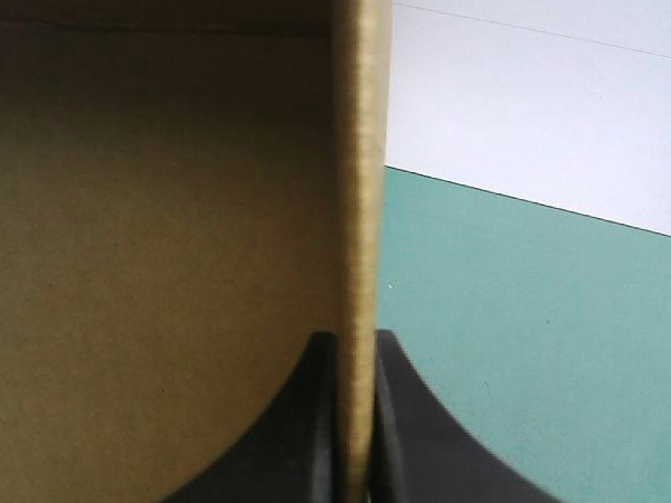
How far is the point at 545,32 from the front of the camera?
571 millimetres

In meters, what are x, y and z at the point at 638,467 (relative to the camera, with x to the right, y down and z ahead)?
(0.235, 0.168, 0.437)

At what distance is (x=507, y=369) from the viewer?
478mm

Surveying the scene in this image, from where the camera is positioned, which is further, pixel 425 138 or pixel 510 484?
pixel 425 138

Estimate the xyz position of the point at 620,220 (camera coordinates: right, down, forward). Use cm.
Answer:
(30.1, -3.3, 58.5)

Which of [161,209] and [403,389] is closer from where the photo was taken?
[403,389]

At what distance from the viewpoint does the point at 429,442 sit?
0.257 ft

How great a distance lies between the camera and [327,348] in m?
0.11

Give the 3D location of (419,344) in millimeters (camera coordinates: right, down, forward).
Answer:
(74, 82, 487)

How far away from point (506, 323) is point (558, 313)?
0.05 m

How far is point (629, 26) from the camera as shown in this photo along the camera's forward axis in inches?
22.00

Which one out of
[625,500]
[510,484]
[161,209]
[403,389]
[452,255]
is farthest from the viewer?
[452,255]

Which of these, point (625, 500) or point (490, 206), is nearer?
point (625, 500)

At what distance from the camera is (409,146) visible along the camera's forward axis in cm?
61.6

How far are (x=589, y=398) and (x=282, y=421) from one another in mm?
451

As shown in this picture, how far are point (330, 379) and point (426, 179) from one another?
519 millimetres

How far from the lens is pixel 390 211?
0.57 m

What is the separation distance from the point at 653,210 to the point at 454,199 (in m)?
0.21

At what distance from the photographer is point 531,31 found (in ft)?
1.88

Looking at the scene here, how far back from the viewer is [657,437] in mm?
450

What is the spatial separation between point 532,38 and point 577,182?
0.527ft

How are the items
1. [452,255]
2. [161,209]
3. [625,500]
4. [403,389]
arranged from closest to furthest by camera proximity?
[403,389] → [161,209] → [625,500] → [452,255]
